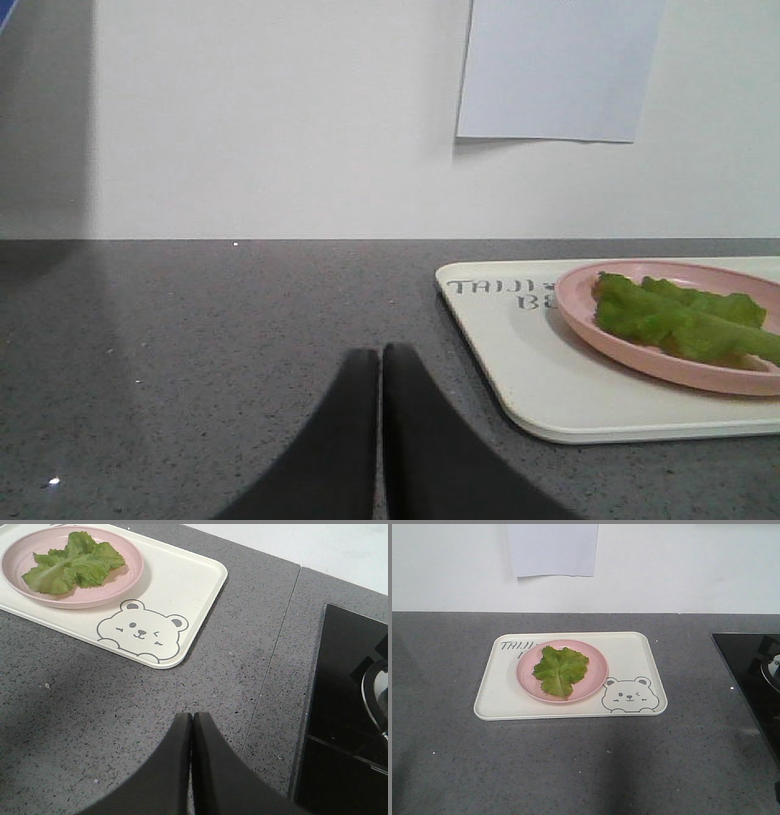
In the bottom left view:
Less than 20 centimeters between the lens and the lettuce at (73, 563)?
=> No
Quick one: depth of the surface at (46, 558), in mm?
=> 437 millimeters
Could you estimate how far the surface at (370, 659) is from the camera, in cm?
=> 44 centimeters
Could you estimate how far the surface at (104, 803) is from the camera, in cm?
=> 6 centimeters
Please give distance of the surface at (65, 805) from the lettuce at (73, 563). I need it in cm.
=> 33 centimeters
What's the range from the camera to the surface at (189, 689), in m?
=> 0.37 meters
